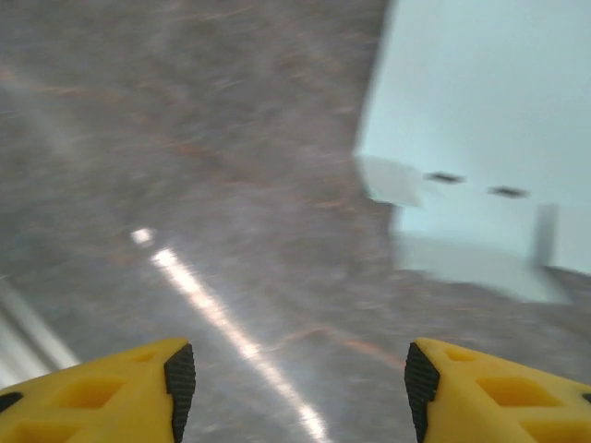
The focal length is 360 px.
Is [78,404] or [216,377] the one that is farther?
[216,377]

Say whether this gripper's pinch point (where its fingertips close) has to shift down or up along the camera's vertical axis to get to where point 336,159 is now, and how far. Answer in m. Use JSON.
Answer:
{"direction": "up", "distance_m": 0.078}

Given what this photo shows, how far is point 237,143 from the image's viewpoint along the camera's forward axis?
0.268 meters

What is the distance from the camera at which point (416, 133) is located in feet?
0.841

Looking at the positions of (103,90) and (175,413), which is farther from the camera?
(103,90)

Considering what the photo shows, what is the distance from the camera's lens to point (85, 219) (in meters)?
0.282

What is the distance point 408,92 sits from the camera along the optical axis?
256mm

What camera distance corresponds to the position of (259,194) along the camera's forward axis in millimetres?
269

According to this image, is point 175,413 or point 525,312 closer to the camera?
point 175,413

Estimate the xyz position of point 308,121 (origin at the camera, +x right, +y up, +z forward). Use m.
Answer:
(0.007, 0.071, 0.263)

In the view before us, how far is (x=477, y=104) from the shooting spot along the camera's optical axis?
0.252 metres

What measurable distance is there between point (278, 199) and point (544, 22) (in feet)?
0.724

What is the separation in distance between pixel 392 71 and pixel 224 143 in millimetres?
132

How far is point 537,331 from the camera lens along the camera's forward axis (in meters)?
0.255

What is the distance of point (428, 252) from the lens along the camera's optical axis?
0.851ft

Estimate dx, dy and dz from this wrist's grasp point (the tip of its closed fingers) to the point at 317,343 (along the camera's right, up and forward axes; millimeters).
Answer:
(13, -59, 176)

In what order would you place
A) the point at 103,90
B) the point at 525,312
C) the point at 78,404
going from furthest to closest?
1. the point at 103,90
2. the point at 525,312
3. the point at 78,404

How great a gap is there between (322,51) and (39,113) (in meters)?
0.226

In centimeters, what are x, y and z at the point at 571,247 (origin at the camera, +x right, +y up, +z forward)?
(19.0, -2.1, 25.0)

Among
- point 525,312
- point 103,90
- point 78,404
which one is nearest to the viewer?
point 78,404

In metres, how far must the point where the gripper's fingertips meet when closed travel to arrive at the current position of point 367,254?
0.177

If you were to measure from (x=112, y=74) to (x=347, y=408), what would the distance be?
31.1 centimetres

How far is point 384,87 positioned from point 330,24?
0.060 metres

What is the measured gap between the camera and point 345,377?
26.9 cm

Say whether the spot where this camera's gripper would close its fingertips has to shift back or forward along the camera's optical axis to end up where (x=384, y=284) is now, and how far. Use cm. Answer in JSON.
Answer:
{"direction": "forward", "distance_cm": 17.0}

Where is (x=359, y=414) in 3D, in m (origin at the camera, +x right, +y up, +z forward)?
(0.045, -0.147, 0.269)

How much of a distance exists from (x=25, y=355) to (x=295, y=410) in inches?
8.68
